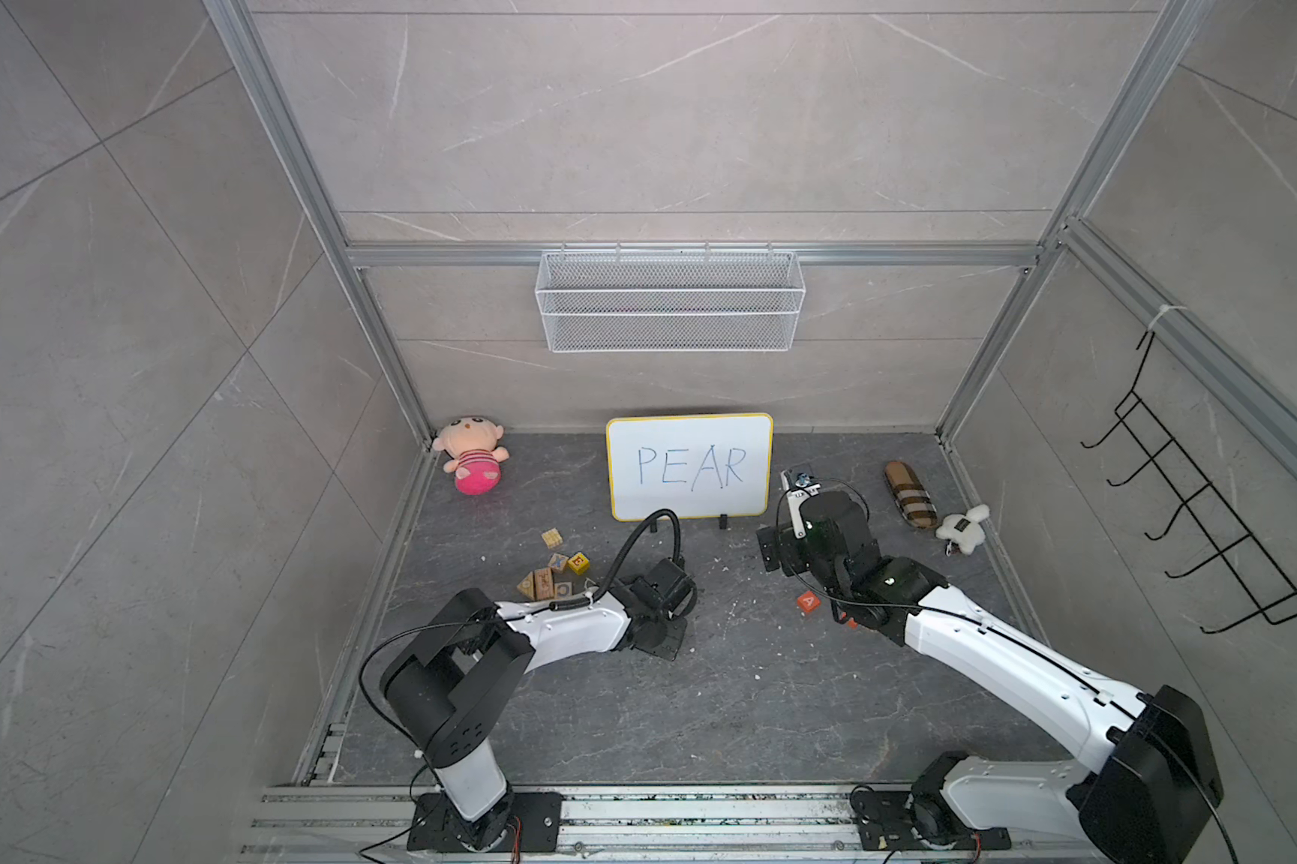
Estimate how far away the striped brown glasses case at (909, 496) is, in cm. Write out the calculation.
Edge pixels: (888, 461), (930, 530)
Real size: about 16.7 cm
Apparent size = sqrt((930 - 888)^2 + (530 - 461)^2) = 81 px
Focal length: about 550 px
Distance = focal length * real size / apparent size = 550 * 16.7 / 81 = 113.4 cm
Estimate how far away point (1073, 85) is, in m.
0.77
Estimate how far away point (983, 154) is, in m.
0.83
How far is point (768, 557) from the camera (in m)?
0.75
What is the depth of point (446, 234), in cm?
92.1
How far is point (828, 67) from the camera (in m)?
0.74
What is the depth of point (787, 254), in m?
0.92
